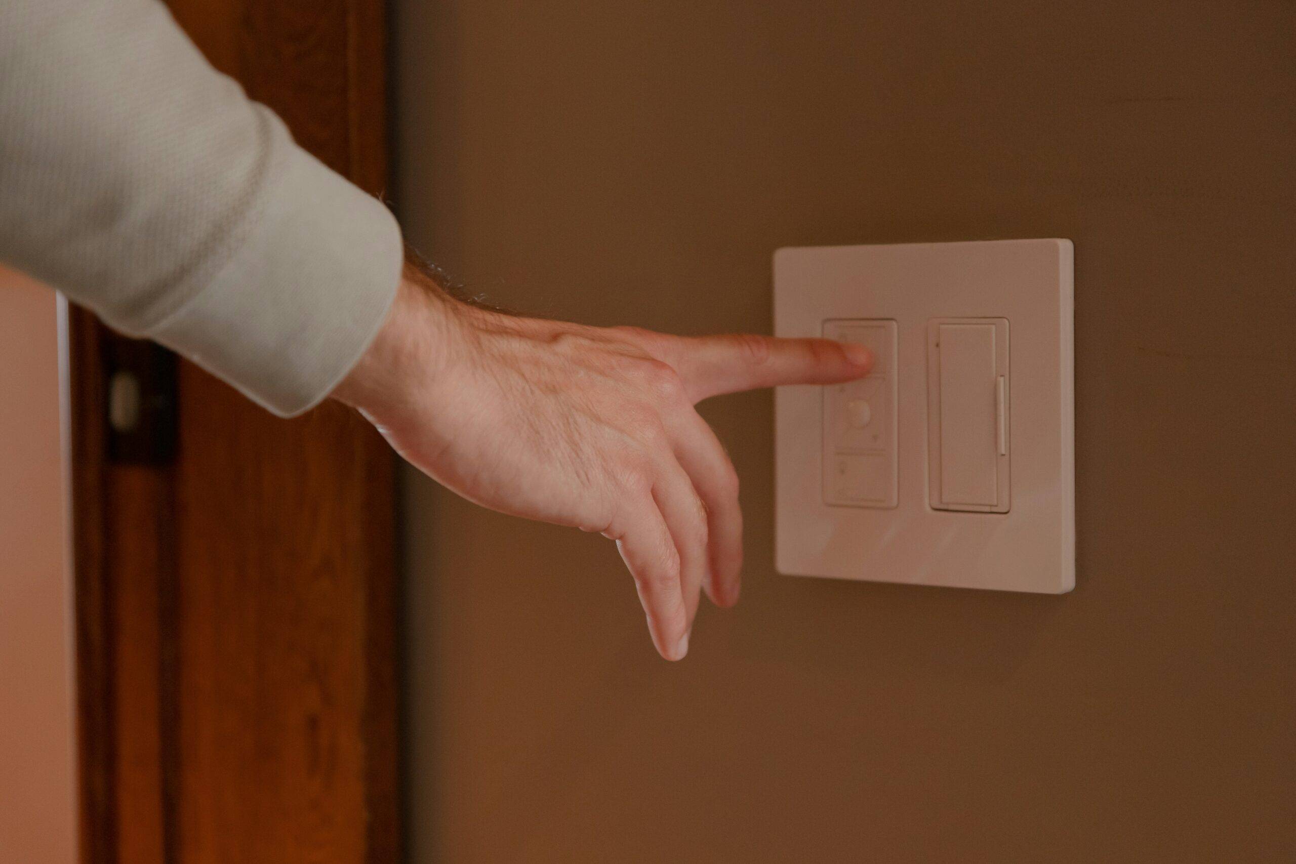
**Question:** Between the white wall plate at (932, 416) and the switch button at (968, 415), how far is it, in mm?
**Answer:** That's roughly 13 mm.

**Question:** What's the camera's distance to the point at (502, 215), in mm?
**Answer:** Estimated at 719 mm.

**Question:** If I'm looking through this camera, how far away is the white wall plate, in mm?
**Answer:** 608 mm.

**Question:** Camera distance of the switch button at (968, 415), in mm?
**Answer:** Depth: 601 mm.

